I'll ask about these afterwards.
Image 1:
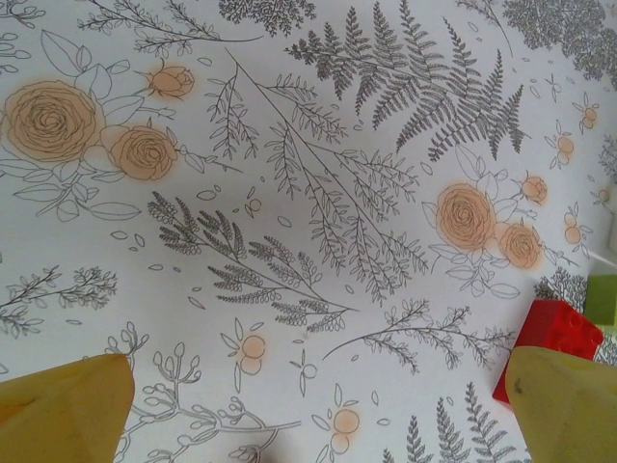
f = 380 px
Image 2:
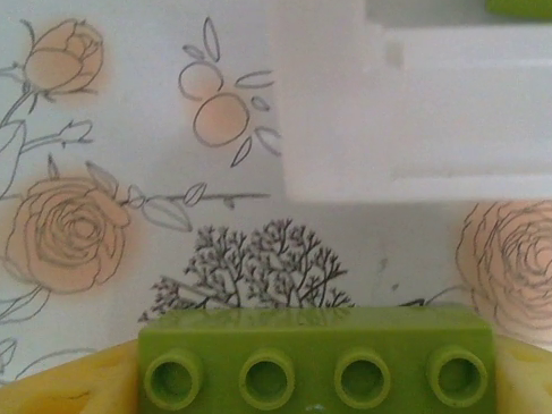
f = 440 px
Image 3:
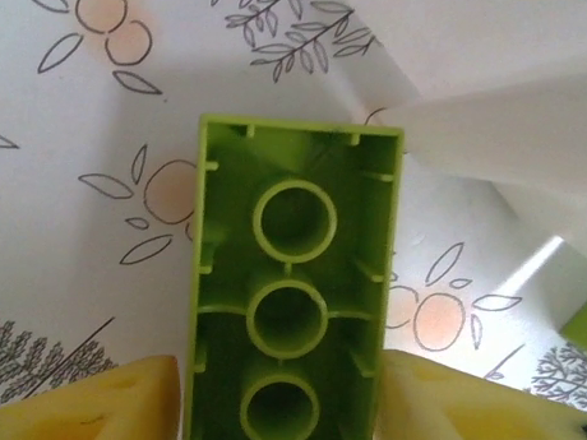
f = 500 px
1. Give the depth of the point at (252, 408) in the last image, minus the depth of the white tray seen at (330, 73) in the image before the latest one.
3.9 centimetres
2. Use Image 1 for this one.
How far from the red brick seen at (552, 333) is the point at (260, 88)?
Approximately 20.2 centimetres
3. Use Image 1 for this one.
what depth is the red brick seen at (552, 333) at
Approximately 19.8 centimetres
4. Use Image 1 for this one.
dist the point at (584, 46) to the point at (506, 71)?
Approximately 7.9 centimetres
